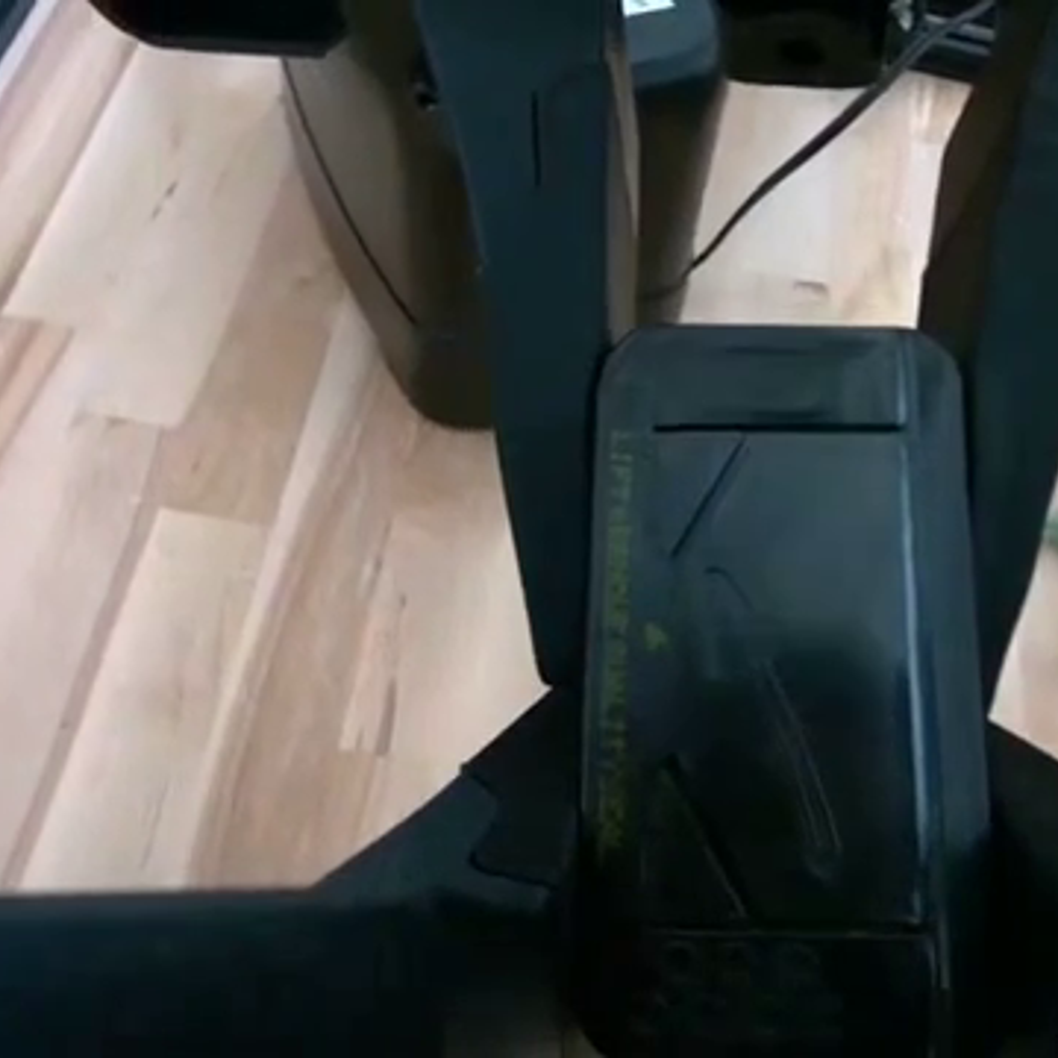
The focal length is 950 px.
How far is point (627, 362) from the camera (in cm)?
8.0
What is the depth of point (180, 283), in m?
0.409
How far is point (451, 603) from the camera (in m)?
0.369
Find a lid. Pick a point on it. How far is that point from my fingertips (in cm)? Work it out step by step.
Where the fingertips would meet: pixel (752, 697), depth ~ 10.9 cm
Lid: pixel (789, 592), depth ~ 7.4 cm
Ahead = object depth - fingertip depth = 7.4 - 10.9 = -3.5 cm
Right of the fingertips ~ 0.0 cm
Down from the fingertips ~ -1.4 cm
Distance = sqrt(ahead**2 + right**2 + down**2) = sqrt((-3.5)**2 + 0.0**2 + (-1.4)**2) = 3.8 cm
